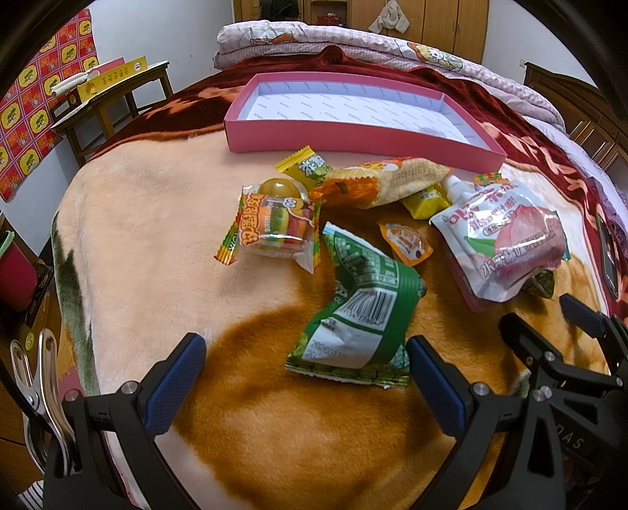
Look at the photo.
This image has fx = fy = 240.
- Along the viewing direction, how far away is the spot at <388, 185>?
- It's about 11.9cm away.
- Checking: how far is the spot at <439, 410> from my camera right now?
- The camera is 6.8cm from the spot at <439, 410>.
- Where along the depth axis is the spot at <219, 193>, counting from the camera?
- The camera is 16.3cm from the spot at <219, 193>.
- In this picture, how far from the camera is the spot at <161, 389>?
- The depth is 6.5cm.
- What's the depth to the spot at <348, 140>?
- Looks like 17.6cm.
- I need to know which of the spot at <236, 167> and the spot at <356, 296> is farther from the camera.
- Farther: the spot at <236, 167>
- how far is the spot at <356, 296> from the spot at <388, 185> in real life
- About 6.8cm.
